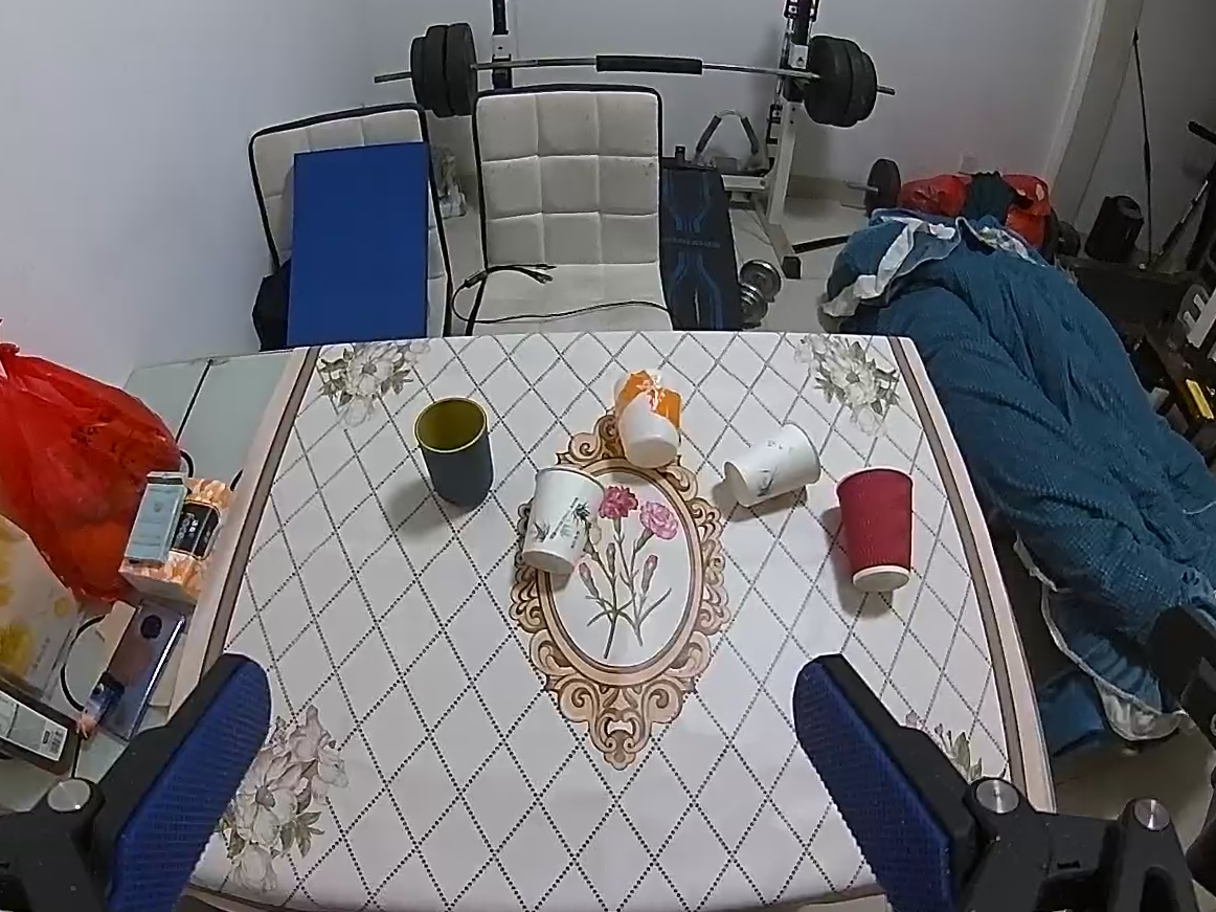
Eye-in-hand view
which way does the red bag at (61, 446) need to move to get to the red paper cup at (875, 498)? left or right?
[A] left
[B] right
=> B
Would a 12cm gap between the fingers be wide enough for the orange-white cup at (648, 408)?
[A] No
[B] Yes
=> B
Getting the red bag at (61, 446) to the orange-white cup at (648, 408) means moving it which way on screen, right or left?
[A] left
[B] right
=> B
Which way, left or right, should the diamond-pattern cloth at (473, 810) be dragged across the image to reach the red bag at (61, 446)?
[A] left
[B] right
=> A
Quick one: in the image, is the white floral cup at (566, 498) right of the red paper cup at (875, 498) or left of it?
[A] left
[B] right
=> A
